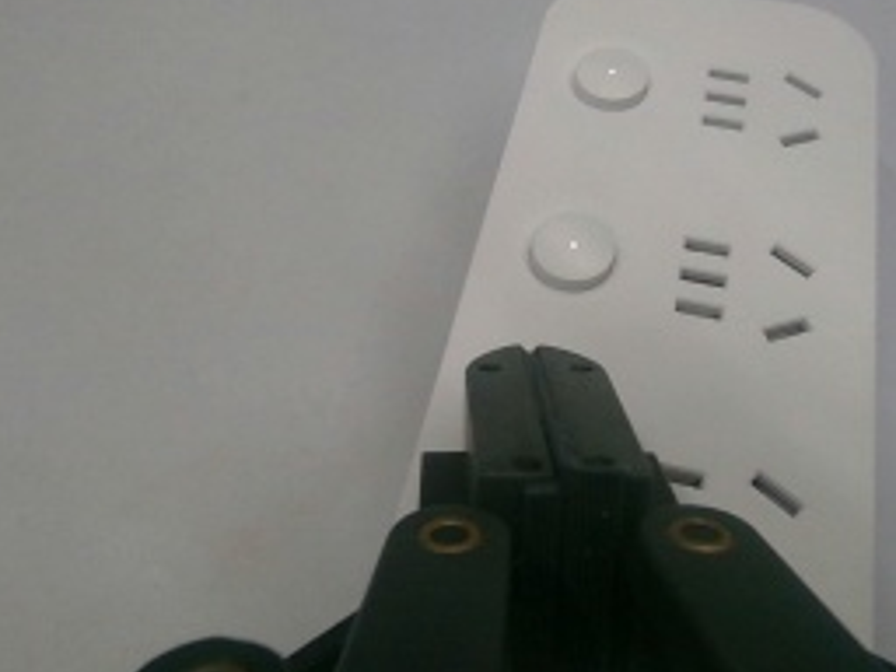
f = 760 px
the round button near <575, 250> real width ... 1.4 centimetres.
